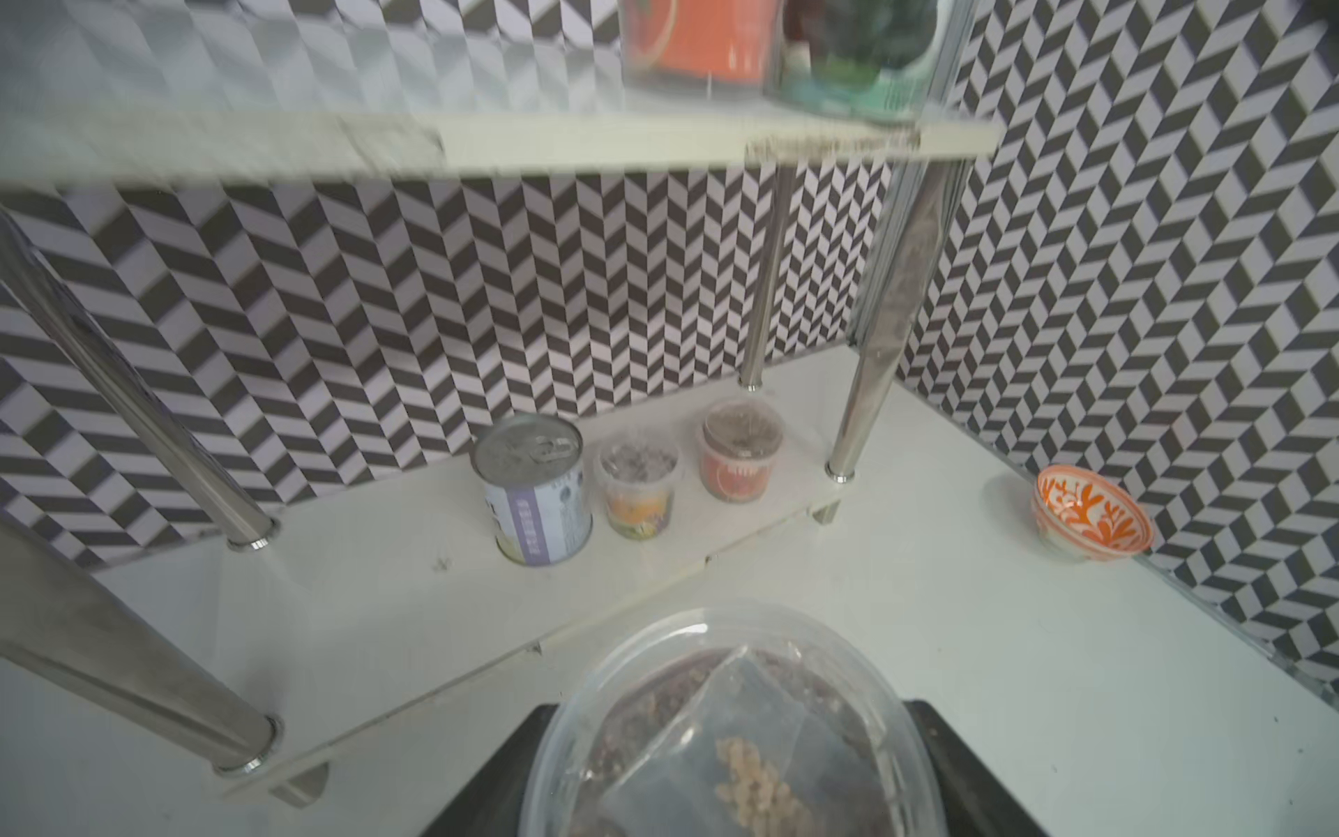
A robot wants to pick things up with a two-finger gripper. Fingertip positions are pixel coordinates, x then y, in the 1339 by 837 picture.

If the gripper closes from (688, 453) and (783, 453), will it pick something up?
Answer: Yes

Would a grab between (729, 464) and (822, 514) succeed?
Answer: No

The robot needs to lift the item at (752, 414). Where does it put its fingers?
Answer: [[688, 440], [784, 462]]

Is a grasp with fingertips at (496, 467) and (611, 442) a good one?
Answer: No

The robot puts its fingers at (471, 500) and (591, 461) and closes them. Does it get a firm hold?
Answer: Yes

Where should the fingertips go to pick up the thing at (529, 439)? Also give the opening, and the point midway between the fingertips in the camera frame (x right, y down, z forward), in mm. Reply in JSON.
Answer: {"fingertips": [[469, 493], [593, 468]], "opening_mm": 90, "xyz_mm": [-133, 23, 355]}

